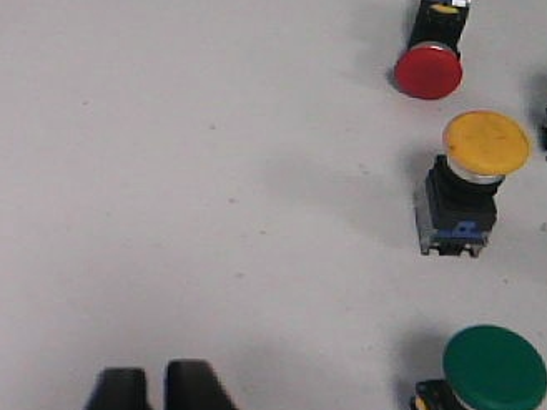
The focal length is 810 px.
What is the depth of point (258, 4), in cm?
53.9
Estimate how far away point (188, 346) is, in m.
0.393
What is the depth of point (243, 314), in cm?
40.3
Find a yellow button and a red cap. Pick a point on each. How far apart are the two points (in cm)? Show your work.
Yellow button: at (484, 141), depth ~ 37.4 cm
Red cap: at (429, 67), depth ~ 47.3 cm
Gap across the image ~ 5.2 cm
Depth gap = 47.3 - 37.4 = 9.9 cm
Total distance = sqrt(gap across the image**2 + depth gap**2) = sqrt(5.2**2 + 9.9**2) = 11.2 cm
